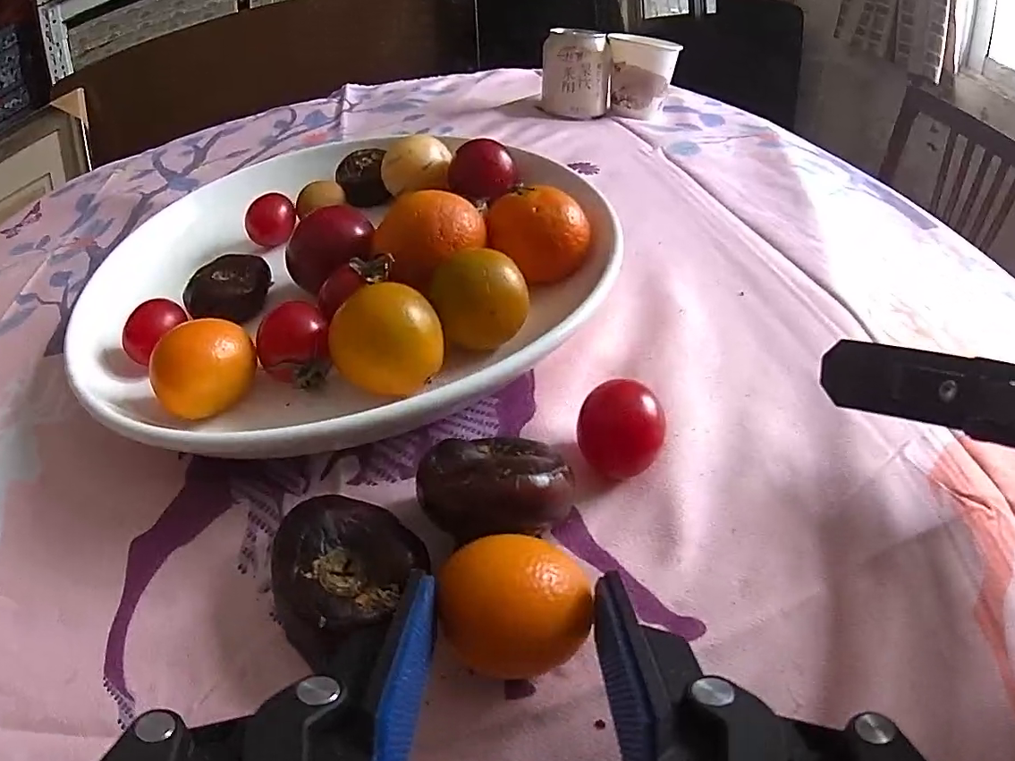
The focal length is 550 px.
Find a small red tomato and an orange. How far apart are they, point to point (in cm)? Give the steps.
Small red tomato: pixel (622, 418), depth ≈ 16.2 cm
Orange: pixel (513, 600), depth ≈ 11.3 cm
Offset in the image plane ≈ 5.3 cm
Depth offset = 16.2 - 11.3 = 4.9 cm
Straight-line distance = √(offset in the image plane² + depth offset²) = √(5.3² + 4.9²) = 7.2 cm
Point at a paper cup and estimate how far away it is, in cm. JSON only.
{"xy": [643, 63], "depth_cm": 41.6}
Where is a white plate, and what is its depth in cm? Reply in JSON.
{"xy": [165, 266], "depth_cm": 24.0}
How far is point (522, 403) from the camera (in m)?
0.196
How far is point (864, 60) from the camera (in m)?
0.970
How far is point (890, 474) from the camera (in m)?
0.173
